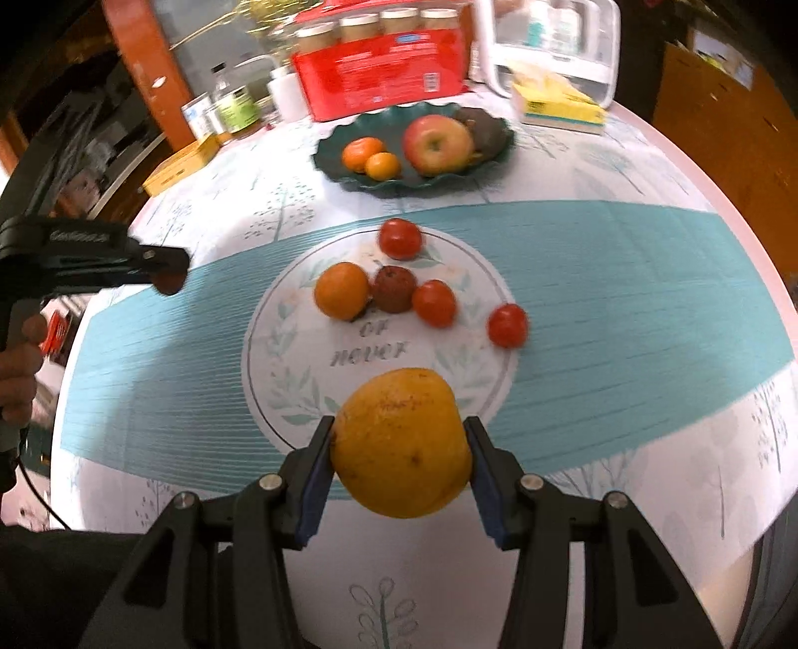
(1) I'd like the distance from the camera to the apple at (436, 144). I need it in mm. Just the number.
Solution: 237
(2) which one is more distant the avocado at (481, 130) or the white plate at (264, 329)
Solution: avocado
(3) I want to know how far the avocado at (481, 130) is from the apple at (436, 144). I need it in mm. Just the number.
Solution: 78
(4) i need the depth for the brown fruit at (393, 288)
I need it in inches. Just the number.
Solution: 7.7
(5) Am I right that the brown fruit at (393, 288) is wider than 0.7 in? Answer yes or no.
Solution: yes
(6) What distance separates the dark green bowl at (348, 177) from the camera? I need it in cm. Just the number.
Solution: 26.5
